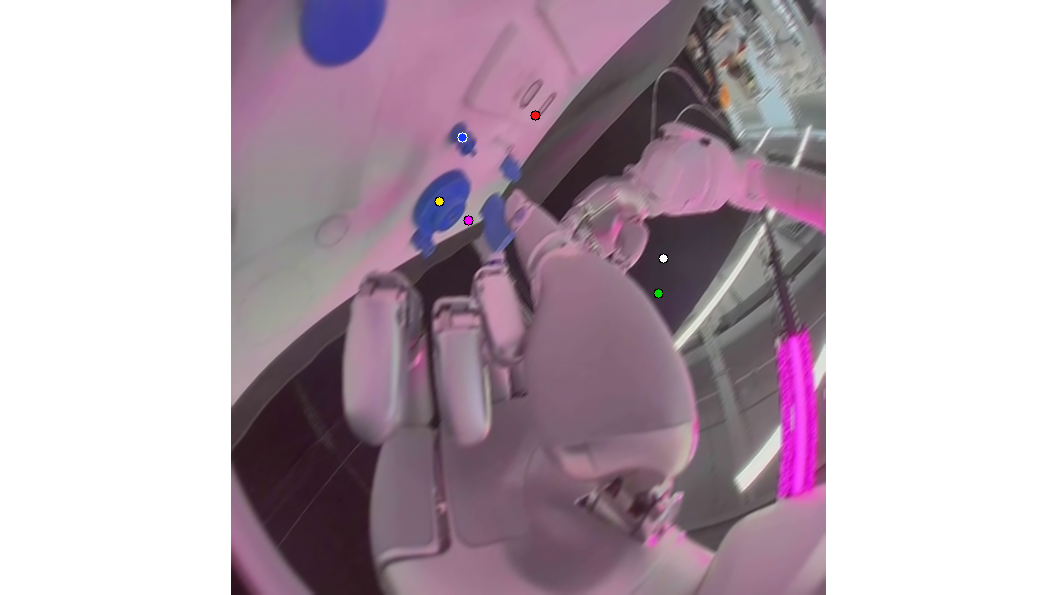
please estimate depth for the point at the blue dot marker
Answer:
120 mm.
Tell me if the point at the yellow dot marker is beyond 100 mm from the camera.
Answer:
Yes.
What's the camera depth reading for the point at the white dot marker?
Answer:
1045 mm.
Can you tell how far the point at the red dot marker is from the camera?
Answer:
166 mm.
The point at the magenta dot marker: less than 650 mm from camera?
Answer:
Yes.
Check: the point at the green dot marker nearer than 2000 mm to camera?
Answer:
Yes.
